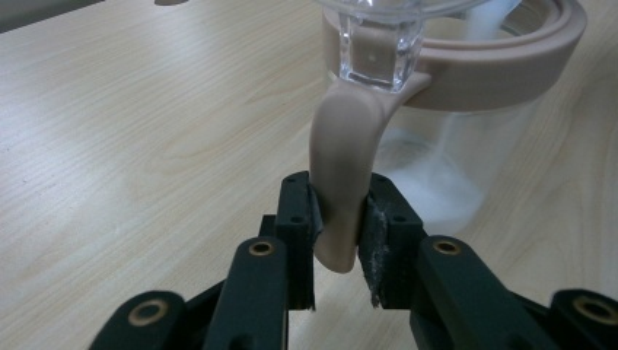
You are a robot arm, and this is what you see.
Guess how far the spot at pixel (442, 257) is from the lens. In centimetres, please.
6.6 centimetres.
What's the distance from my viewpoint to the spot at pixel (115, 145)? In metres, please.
0.205 metres.
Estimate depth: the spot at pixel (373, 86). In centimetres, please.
6.4 centimetres.
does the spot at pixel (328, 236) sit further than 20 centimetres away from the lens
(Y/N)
N.
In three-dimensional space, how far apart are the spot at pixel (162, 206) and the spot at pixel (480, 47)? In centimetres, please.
15.8 centimetres.
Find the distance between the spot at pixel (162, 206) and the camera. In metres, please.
0.168 metres.
